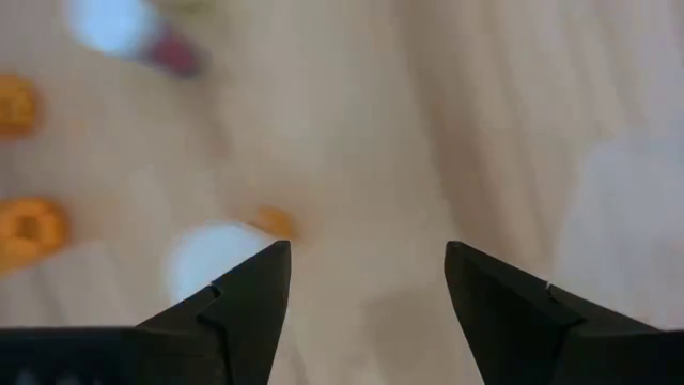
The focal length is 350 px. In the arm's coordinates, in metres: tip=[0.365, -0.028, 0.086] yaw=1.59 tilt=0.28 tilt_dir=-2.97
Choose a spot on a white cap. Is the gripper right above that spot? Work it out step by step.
White cap: at (114, 25)
Going straight down, the gripper lands at: (364, 213)
Error right in the picture ≈ -0.101 m
Error up in the picture ≈ 0.083 m
Picture right, in the arm's axes = (cos(yaw), sin(yaw)) = (cos(1.59), sin(1.59)) = (-0.019, 1.000)
Picture up, in the arm's axes = (-sin(yaw), cos(yaw)) = (-1.000, -0.019)
Move = error right × picture right + error up × picture up = -0.101 × (-0.019, 1.000) + 0.083 × (-1.000, -0.019) = (-0.081, -0.103) m
New position = tip + move = (0.365, -0.028) + (-0.081, -0.103) = (0.284, -0.131) m
Length of the move = √((-0.081)² + (-0.103)²) = 0.131 m
Lined up (within 0.02 m)? 0.131 ≥ 0.02, so no
